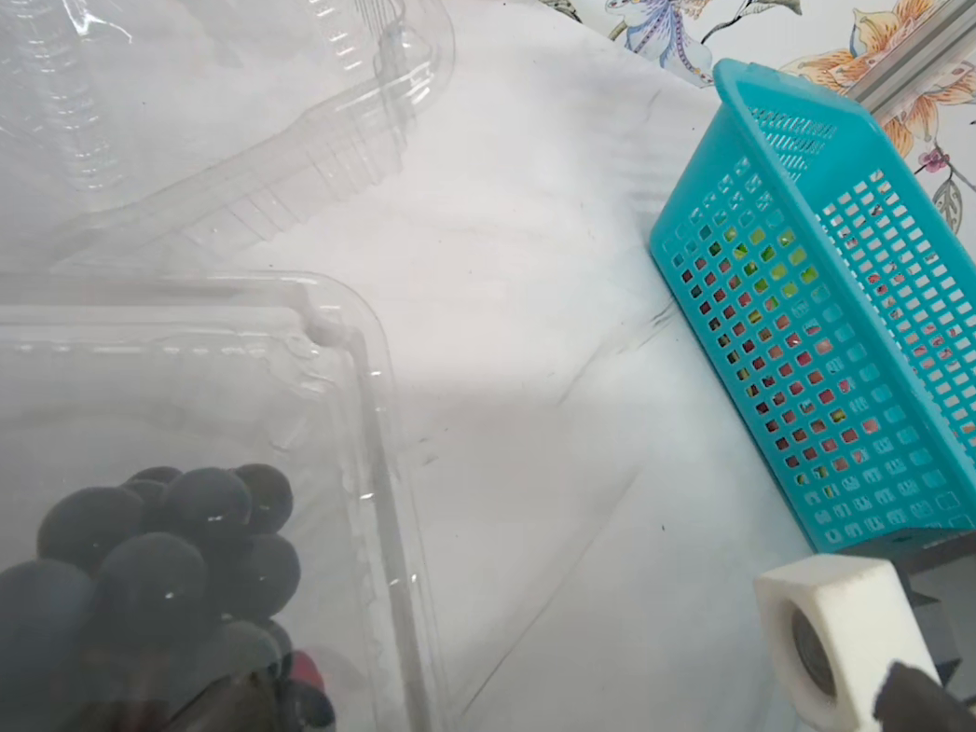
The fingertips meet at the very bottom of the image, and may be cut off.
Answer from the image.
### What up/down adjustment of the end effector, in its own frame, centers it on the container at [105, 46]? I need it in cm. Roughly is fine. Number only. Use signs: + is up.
8

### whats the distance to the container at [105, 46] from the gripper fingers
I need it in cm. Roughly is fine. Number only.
27

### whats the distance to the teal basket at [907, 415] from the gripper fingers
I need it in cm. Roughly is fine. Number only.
24

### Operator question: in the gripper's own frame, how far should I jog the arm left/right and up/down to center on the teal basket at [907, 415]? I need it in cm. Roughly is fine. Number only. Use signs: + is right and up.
[15, -6]

